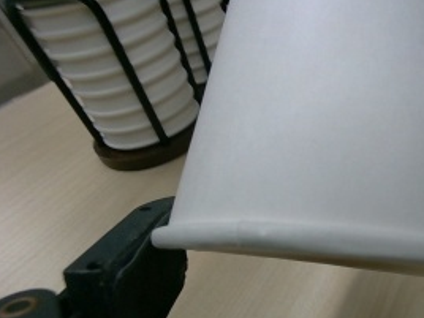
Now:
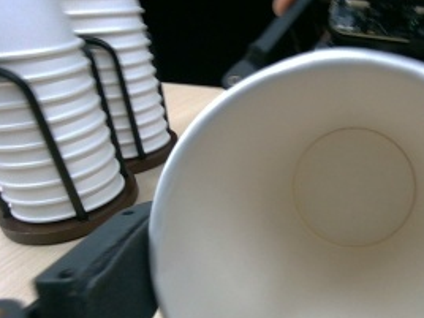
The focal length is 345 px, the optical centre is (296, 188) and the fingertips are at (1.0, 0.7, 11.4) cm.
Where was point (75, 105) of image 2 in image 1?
[143, 25]
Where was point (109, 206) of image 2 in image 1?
[188, 131]
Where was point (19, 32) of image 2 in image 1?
out of view
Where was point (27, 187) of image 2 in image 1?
[113, 115]
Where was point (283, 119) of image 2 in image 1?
out of view
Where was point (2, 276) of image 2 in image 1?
[101, 202]
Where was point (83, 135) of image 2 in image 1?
[155, 58]
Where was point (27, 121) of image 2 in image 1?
[103, 45]
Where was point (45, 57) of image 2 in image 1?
out of view
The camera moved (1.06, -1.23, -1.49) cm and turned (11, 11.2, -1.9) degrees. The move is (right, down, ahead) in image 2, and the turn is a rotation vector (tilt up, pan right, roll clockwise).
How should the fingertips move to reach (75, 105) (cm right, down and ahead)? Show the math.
In image 1: (143, 25)
Lens distortion: small
Without the rotation = (143, 25) rotated by (-11, -11.2, 1.9) degrees = (74, 81)
Shift in y = 81 - 105 = -24 px
Pixels from centre = 81 - 188 = -107 px
Depth = (focal length * move down - pixels from centre * move ahead) / shift = (345 * (-1.23) - (-107) * (-1.49)) / (-24) = (-424.35 - 159.43) / (-24) = -583.78 / (-24) = 24.3 cm
Right of the camera ~ -15.7 cm
Down from the camera ~ -6.0 cm
From the fingertips = (right, down, depth) - fingertips = (-15.7, -6.0, 24.3) - (1.0, 0.7, 11.4) = (-16.7, -6.7, 12.9) cm
Between the fingers? no
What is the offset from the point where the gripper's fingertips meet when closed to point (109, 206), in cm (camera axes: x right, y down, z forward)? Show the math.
In image 1: (188, 131)
Lens distortion: small
Without the rotation = (188, 131) rotated by (-11, -11.2, 1.9) degrees = (111, 191)
Shift in y = 191 - 206 = -15 px
Pixels from centre = 191 - 188 = 3 px
Depth = (focal length * move down - pixels from centre * move ahead) / shift = (345 * (-1.23) - 3 * (-1.49)) / (-15) = (-424.35 - (-4.47)) / (-15) = -419.88 / (-15) = 28.0 cm
Right of the camera = (x - centre x) * depth / focal length = (109 - 296) * 28.0 / 345 = -15.2 cm
Down from the camera = (y - centre y) * depth / focal length = (206 - 188) * 28.0 / 345 = 1.5 cm
From the fingertips = (right, down, depth) - fingertips = (-15.2, 1.5, 28.0) - (1.0, 0.7, 11.4) = (-16.2, 0.8, 16.6) cm
Between the fingers? no
